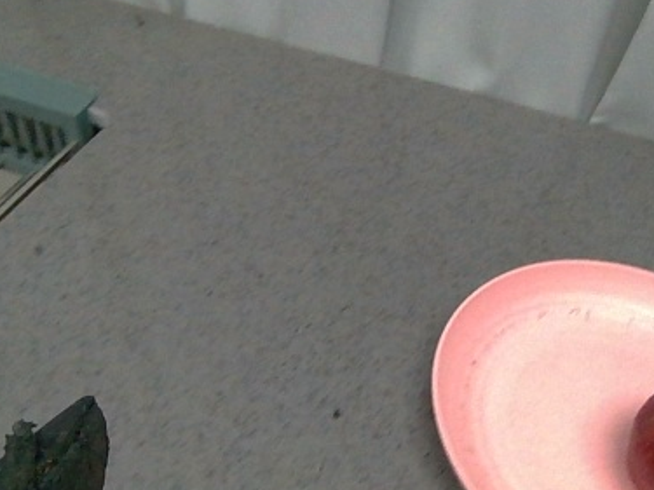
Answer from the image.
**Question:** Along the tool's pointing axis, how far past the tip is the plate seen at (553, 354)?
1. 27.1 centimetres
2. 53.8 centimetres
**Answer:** 1.

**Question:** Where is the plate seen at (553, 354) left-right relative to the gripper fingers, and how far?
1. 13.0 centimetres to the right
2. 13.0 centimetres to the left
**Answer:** 1.

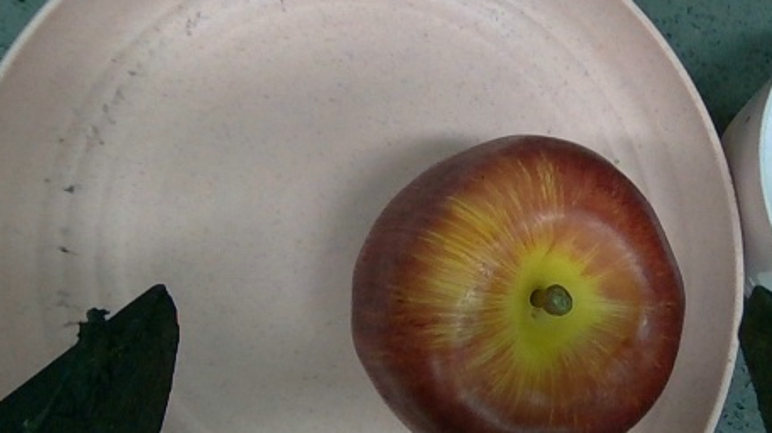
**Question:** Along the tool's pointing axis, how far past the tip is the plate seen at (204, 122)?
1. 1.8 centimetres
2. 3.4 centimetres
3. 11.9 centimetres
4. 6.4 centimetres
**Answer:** 3.

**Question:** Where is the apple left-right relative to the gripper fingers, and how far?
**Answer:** 1.8 centimetres to the right.

